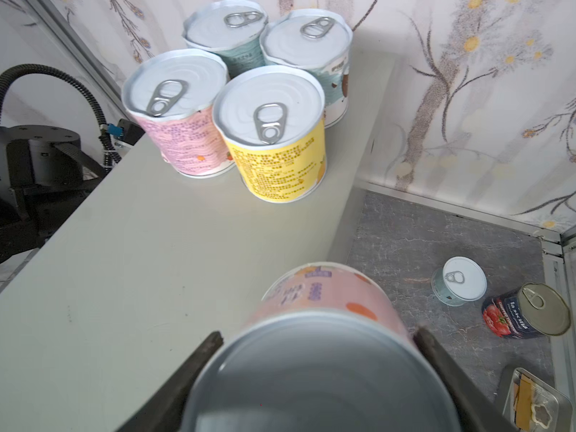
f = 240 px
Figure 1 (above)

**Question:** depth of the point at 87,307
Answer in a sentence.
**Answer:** From the viewpoint of this photo, the point at 87,307 is 188 millimeters away.

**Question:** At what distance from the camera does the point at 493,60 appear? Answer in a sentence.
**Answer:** From where the picture was taken, the point at 493,60 is about 316 millimeters away.

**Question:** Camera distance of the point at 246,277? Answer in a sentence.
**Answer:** The z-distance from the camera to the point at 246,277 is 178 millimeters.

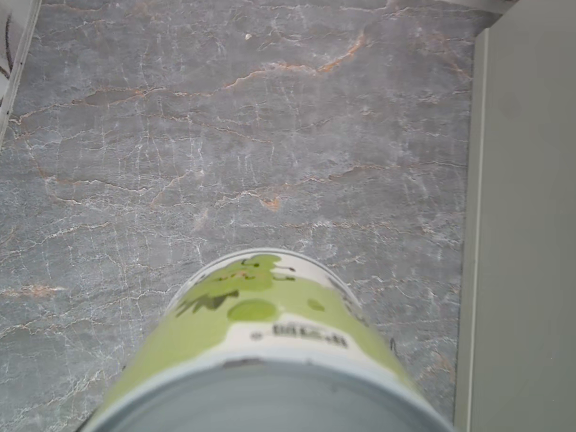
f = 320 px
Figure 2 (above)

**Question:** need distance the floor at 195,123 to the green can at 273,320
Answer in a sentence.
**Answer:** A string stretched from the floor at 195,123 to the green can at 273,320 would measure 314 millimeters.

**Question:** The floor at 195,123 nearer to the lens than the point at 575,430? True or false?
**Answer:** false

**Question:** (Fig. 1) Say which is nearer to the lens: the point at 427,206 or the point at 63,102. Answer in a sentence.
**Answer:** In the depth comparison of the point at 427,206 and the point at 63,102, the closer one is the point at 427,206.

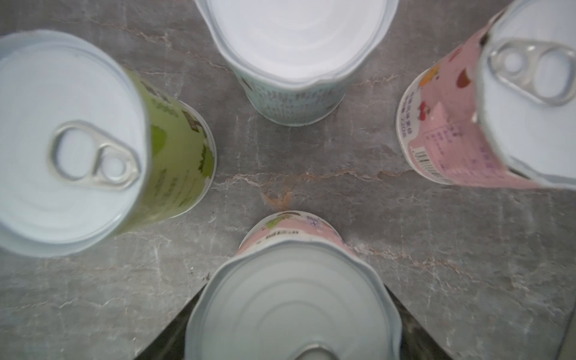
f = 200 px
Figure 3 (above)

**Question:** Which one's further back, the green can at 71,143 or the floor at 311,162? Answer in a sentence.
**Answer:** When the green can at 71,143 and the floor at 311,162 are compared by camera distance, the farther is the floor.

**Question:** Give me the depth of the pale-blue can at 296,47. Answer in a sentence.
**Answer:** The distance between the lens and the pale-blue can at 296,47 is 75 millimeters.

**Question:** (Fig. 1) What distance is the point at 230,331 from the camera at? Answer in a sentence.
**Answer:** Along the camera's viewing axis, the point at 230,331 is 164 millimeters out.

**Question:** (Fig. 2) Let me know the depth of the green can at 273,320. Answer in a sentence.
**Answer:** The green can at 273,320 lies at roughly 58 millimeters from the camera.

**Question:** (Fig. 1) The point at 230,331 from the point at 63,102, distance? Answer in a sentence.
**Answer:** The segment joining the point at 230,331 and the point at 63,102 has a length of 788 millimeters.

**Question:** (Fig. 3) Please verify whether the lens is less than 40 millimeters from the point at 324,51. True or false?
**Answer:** false

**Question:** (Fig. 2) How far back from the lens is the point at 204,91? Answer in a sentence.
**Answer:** From where the picture was taken, the point at 204,91 is about 341 millimeters away.

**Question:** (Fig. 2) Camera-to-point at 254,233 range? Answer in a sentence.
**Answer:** The point at 254,233 has a depth from the camera of 329 millimeters.

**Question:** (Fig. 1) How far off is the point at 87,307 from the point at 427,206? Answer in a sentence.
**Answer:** The straight-line distance between the point at 427,206 and the point at 87,307 is 613 millimeters.

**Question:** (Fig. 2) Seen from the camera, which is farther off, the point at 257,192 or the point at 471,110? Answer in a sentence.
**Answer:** Ranking the point at 257,192 and the point at 471,110 by depth, the farther comes out as the point at 471,110.

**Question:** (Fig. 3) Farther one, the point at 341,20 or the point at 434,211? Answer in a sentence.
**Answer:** Of the point at 341,20 and the point at 434,211, the more remote from the camera is the point at 434,211.

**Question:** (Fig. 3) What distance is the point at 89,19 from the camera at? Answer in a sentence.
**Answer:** Measured from the camera, the point at 89,19 is 131 millimeters away.

